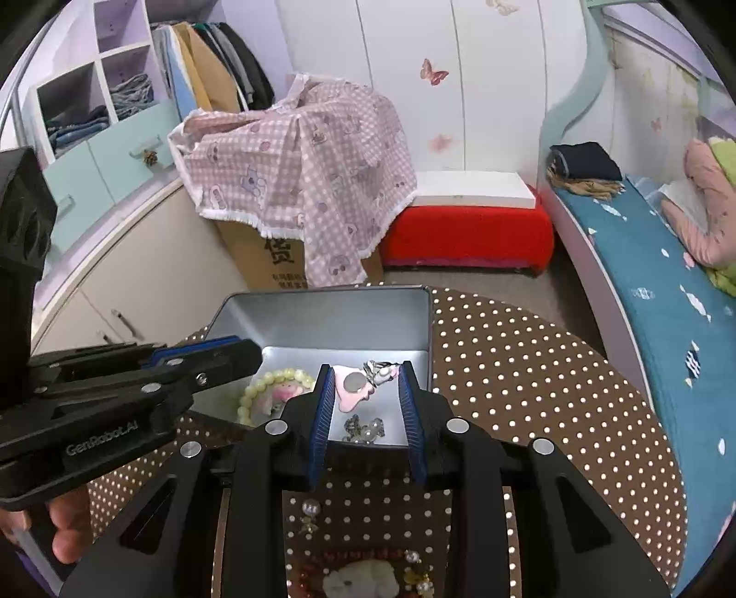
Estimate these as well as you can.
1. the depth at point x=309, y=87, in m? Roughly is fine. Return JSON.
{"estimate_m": 0.94}
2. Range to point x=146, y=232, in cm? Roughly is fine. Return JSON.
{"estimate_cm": 60}
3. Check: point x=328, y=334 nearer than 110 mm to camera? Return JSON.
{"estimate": false}
